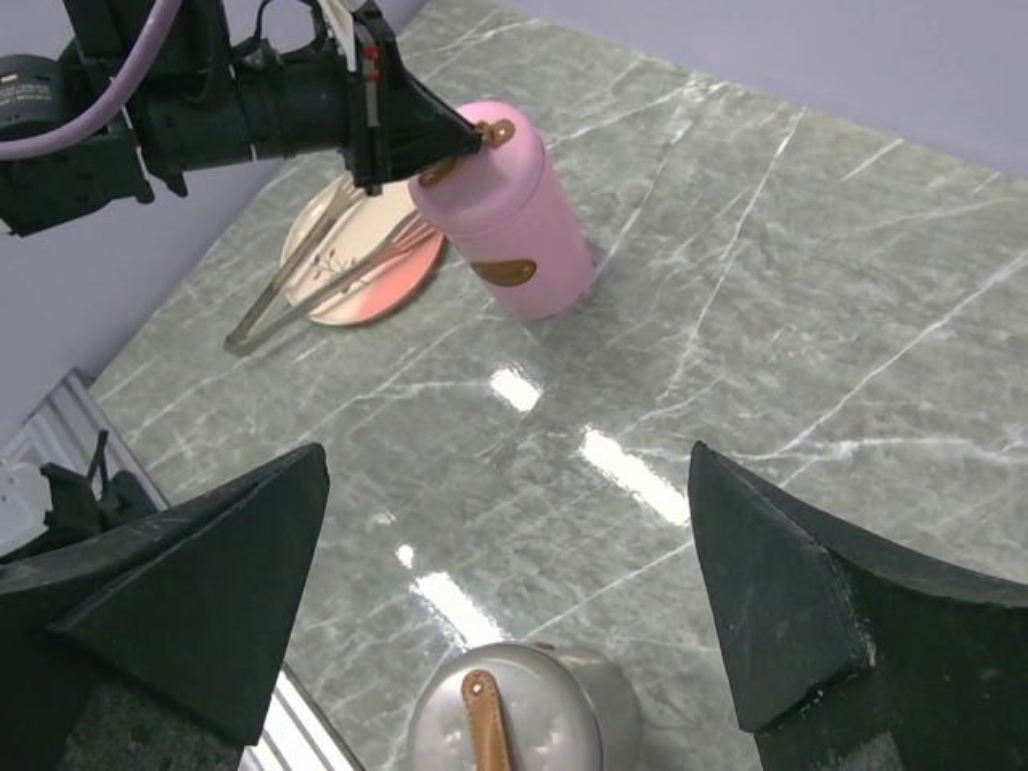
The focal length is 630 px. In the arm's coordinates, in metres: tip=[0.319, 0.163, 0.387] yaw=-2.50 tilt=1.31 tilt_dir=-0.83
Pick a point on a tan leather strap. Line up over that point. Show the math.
Tan leather strap: pixel (479, 689)
Going straight down, the gripper lands at: (683, 598)
Error right in the picture: about -0.094 m
Error up in the picture: about -0.059 m
Picture right, in the arm's axes = (cos(yaw), sin(yaw)) = (cos(-2.50), sin(-2.50)) = (-0.801, -0.598)
Picture up, in the arm's axes = (-sin(yaw), cos(yaw)) = (0.598, -0.801)
Move = error right * picture right + error up * picture up = -0.094 * (-0.801, -0.598) + (-0.059) * (0.598, -0.801) = (0.040, 0.103) m
Target = tip + move = (0.319, 0.163) + (0.040, 0.103) = (0.359, 0.266) m
Distance to move = sqrt(0.040^2 + 0.103^2) = 0.110 m
Lined up before moving (within 0.02 m)? 0.110 >= 0.02, so no
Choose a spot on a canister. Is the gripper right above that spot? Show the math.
Canister: pixel (498, 201)
Going straight down, the gripper lands at: (683, 598)
Error right in the picture: about -0.091 m
Error up in the picture: about 0.265 m
Picture right, in the arm's axes = (cos(yaw), sin(yaw)) = (cos(-2.50), sin(-2.50)) = (-0.801, -0.598)
Picture up, in the arm's axes = (-sin(yaw), cos(yaw)) = (0.598, -0.801)
Move = error right * picture right + error up * picture up = -0.091 * (-0.801, -0.598) + 0.265 * (0.598, -0.801) = (0.231, -0.158) m
Target = tip + move = (0.319, 0.163) + (0.231, -0.158) = (0.550, 0.005) m
Distance to move = sqrt(0.231^2 + (-0.158)^2) = 0.280 m
Lined up (within 0.02 m)? 0.280 >= 0.02, so no
